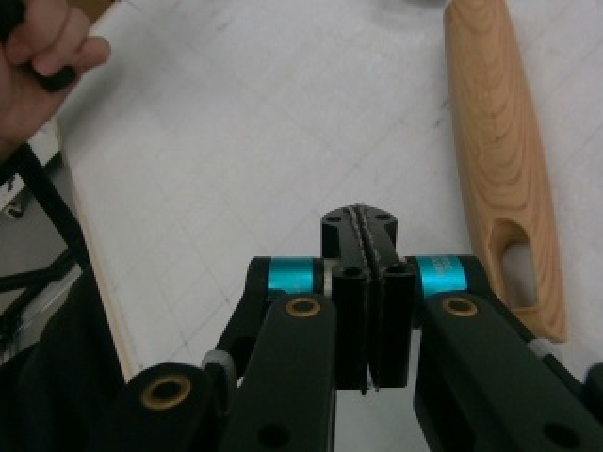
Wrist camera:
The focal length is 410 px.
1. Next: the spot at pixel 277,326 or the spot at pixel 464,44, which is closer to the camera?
spot at pixel 277,326
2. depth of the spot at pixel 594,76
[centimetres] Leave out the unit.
12.3
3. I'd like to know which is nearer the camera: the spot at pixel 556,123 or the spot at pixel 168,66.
spot at pixel 556,123
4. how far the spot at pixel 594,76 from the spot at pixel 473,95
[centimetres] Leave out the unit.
3.9
